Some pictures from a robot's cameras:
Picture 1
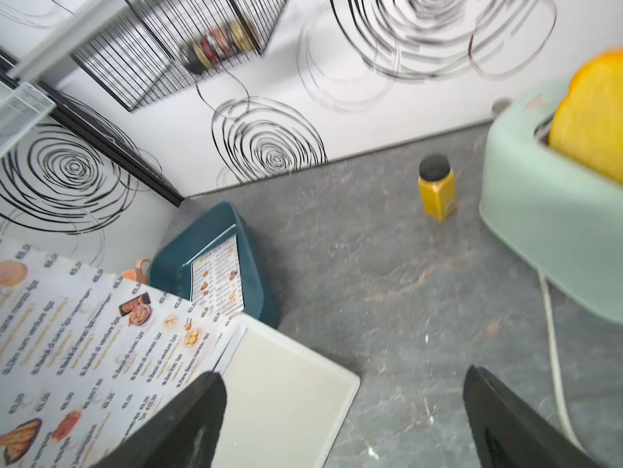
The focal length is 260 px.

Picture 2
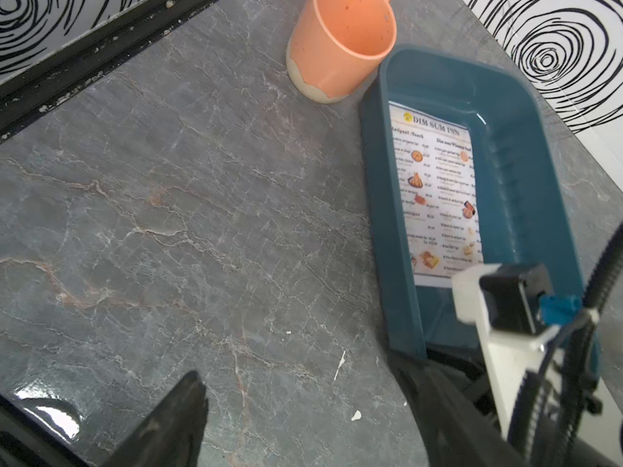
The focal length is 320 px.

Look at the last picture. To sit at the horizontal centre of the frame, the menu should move left.
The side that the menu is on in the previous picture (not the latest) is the left.
